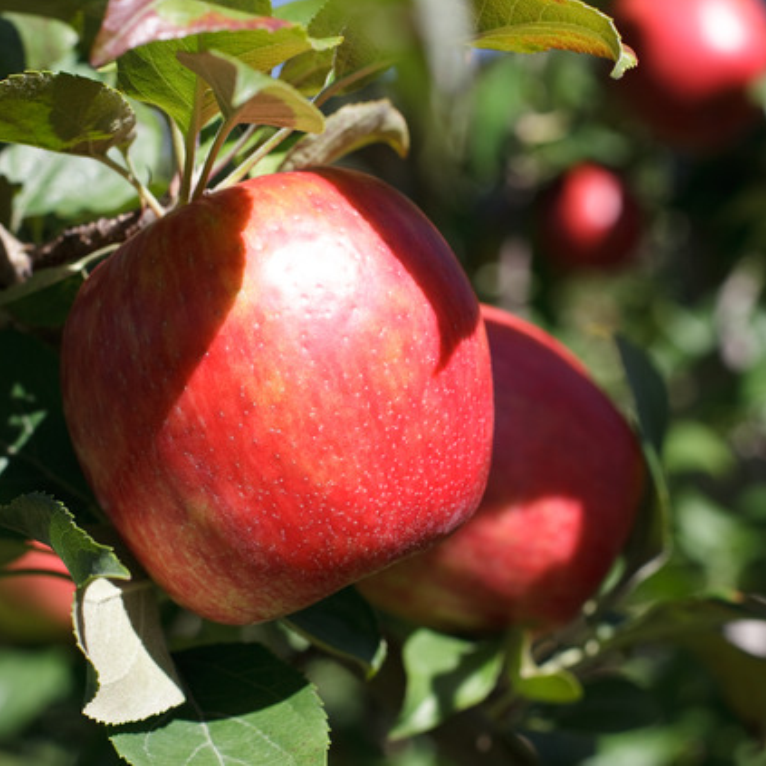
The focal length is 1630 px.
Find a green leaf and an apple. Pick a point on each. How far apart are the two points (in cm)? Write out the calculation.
Green leaf: at (24, 114), depth ≈ 27.3 cm
Apple: at (279, 390), depth ≈ 27.9 cm
Difference across the image ≈ 6.2 cm
Depth difference = 27.9 - 27.3 = 0.6 cm
Total distance = sqrt(difference across the image^2 + depth difference^2) = sqrt(6.2^2 + 0.6^2) = 6.2 cm
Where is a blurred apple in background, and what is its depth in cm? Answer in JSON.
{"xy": [529, 502], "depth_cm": 36.9}
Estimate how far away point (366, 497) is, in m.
0.286
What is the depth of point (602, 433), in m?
0.387
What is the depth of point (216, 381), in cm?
27.8
